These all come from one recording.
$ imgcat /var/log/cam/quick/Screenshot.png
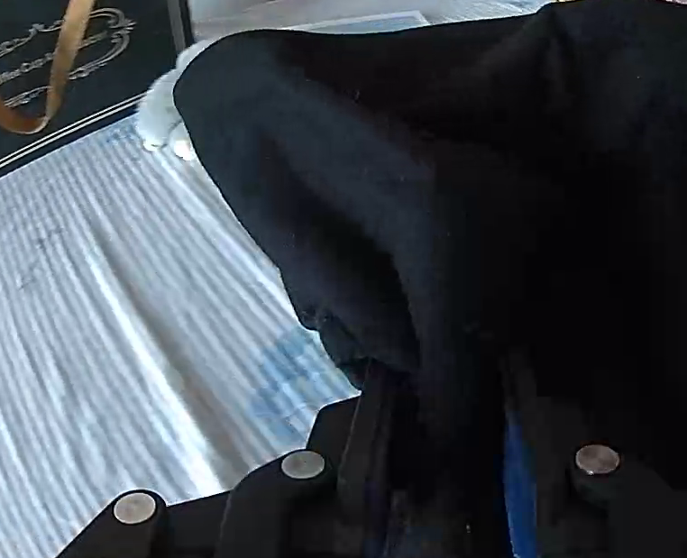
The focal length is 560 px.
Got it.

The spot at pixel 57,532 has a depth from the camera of 10.3 inches.
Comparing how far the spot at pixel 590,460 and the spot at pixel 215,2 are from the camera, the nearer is the spot at pixel 590,460.
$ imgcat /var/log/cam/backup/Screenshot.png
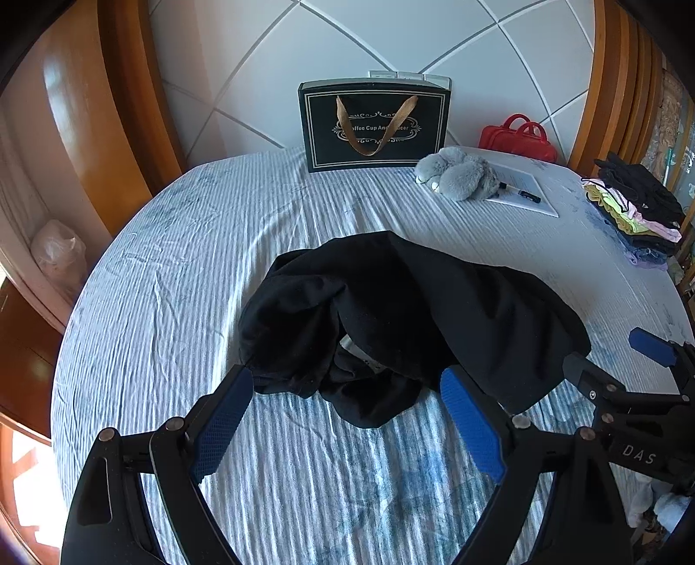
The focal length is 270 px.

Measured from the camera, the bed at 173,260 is 14.6 inches away.
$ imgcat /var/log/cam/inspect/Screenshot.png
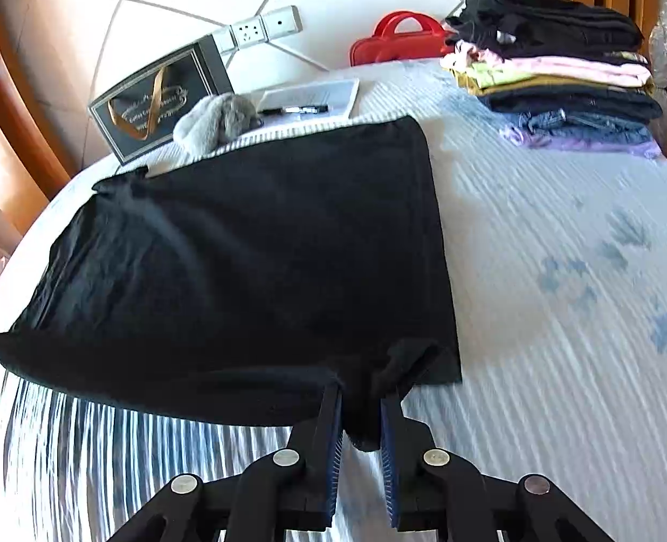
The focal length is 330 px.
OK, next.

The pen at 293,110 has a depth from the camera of 19.6 inches.
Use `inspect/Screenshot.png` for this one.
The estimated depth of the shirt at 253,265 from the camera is 11.5 inches.
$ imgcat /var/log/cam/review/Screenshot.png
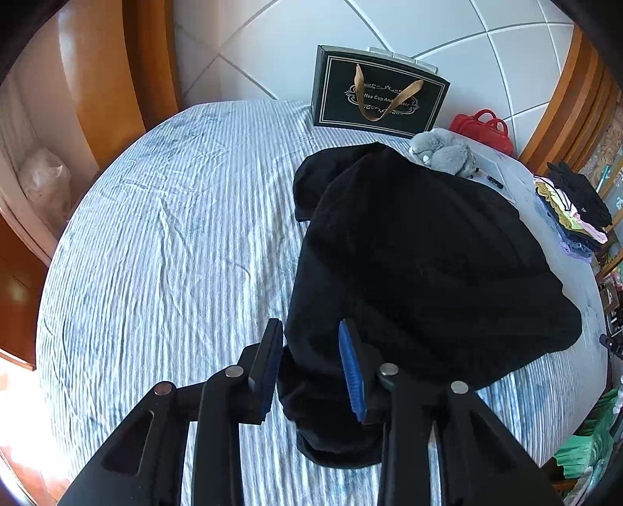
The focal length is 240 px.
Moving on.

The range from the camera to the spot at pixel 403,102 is 15.4 inches.
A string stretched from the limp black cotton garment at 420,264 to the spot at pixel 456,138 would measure 13.3 inches.
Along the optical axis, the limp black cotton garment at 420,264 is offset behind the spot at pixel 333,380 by 3.4 inches.
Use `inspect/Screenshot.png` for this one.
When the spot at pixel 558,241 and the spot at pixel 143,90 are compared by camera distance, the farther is the spot at pixel 143,90.
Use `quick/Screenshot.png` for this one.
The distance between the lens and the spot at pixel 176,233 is 15.5 inches.
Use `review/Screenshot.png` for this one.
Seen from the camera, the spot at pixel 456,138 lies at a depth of 15.3 inches.
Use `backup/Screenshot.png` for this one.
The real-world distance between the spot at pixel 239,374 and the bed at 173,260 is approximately 14.4 inches.
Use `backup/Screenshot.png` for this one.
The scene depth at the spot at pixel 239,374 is 4.0 inches.
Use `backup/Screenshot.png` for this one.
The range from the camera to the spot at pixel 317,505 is 7.1 inches.
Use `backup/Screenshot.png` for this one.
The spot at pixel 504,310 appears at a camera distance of 7.3 inches.
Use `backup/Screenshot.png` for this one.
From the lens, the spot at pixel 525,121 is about 23.4 inches away.
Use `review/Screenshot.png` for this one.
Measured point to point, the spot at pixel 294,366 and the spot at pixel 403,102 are 20.4 inches apart.
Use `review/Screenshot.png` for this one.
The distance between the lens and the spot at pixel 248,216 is 12.2 inches.
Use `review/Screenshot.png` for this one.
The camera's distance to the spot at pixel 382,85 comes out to 14.2 inches.
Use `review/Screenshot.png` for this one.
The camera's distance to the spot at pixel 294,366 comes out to 8.1 inches.
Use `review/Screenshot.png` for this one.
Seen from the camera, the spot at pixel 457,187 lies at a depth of 14.9 inches.
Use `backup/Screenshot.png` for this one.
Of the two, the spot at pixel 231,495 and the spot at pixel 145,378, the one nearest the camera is the spot at pixel 231,495.
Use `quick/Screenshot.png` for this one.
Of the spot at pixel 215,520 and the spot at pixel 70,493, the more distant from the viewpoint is the spot at pixel 70,493.
